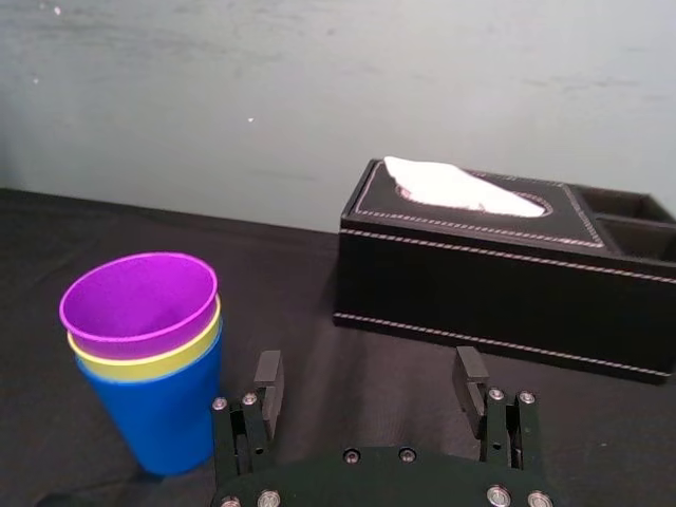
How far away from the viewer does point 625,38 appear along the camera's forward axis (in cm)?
51.3

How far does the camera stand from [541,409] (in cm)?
26.7

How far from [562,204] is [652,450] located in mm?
170

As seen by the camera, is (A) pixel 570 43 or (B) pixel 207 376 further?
(A) pixel 570 43

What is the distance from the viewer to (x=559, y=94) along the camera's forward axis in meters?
0.56

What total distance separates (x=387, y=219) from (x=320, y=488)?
0.19m

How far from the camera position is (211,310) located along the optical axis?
18.1cm

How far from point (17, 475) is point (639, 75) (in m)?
0.72

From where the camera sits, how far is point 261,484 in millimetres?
115

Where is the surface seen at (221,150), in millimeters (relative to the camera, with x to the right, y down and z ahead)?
(-208, -189, 715)

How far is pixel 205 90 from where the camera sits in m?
0.67

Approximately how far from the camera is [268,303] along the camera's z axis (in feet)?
1.13

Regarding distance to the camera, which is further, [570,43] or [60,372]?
[570,43]

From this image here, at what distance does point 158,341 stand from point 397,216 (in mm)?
171

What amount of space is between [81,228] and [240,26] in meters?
0.38

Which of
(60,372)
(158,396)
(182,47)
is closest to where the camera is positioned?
(158,396)

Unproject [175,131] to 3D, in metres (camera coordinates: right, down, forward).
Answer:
(-0.288, -0.223, 0.715)

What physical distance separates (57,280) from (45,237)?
88 millimetres

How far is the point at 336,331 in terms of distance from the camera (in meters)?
0.32

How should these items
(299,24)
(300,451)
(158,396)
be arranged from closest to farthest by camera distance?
(158,396) → (300,451) → (299,24)

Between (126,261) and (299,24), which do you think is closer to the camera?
(126,261)

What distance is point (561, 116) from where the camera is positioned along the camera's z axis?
1.883ft

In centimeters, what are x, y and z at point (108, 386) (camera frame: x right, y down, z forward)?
(-9.5, 5.1, 16.8)
